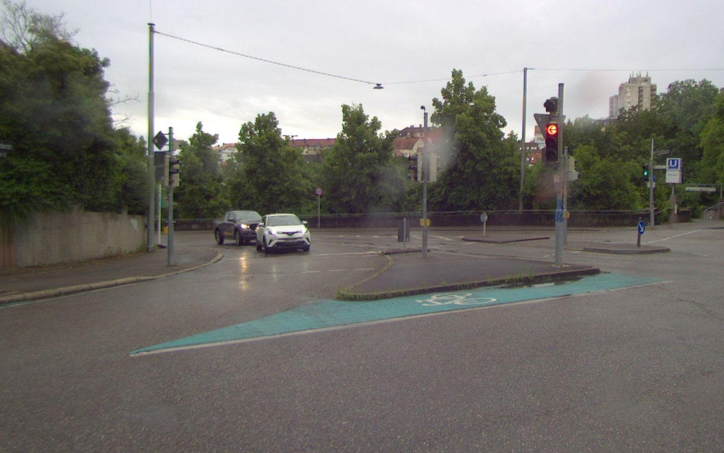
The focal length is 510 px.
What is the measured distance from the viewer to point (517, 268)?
9.96 metres

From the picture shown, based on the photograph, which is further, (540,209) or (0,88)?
(540,209)

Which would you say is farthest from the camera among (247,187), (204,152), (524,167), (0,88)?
(204,152)

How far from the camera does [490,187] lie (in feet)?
108

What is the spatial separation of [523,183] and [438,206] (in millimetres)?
8319

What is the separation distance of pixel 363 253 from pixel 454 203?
19.2 m

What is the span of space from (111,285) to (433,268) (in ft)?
21.7

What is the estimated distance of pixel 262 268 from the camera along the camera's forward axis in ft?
44.9

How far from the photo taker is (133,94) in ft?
58.2

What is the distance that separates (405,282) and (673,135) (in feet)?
259

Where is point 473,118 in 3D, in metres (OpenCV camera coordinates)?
(7.32, -6.81, 33.01)

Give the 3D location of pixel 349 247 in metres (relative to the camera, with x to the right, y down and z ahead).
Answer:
(-0.44, 0.75, 19.70)

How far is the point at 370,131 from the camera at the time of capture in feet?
134

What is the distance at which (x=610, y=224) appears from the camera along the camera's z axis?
25.4m

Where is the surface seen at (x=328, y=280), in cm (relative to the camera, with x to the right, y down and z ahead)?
(-66, 104, 1059)

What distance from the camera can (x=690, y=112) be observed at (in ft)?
239

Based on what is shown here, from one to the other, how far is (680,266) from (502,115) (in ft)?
79.1

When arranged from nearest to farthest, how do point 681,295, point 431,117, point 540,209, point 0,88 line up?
point 681,295, point 0,88, point 540,209, point 431,117

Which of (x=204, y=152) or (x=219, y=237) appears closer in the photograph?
(x=219, y=237)

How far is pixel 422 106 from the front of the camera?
1585 cm

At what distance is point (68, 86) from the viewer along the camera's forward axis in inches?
544

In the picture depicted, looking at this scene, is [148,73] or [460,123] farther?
[460,123]

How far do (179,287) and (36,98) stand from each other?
256 inches
